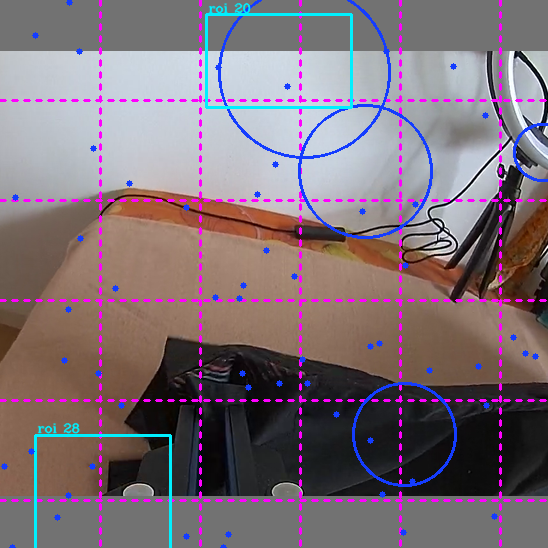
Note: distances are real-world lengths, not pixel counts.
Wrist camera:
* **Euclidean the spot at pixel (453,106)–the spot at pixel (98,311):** 20.9in
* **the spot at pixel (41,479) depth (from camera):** 7.4in
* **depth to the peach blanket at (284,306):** 15.7in
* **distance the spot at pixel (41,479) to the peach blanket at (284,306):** 10.9in
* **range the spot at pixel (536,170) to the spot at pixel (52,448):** 29.1in
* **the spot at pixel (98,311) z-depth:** 12.7in
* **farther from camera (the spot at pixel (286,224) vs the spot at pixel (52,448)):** the spot at pixel (286,224)
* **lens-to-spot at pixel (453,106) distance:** 19.3in
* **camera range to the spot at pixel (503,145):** 20.5in
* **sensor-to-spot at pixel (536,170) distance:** 21.2in
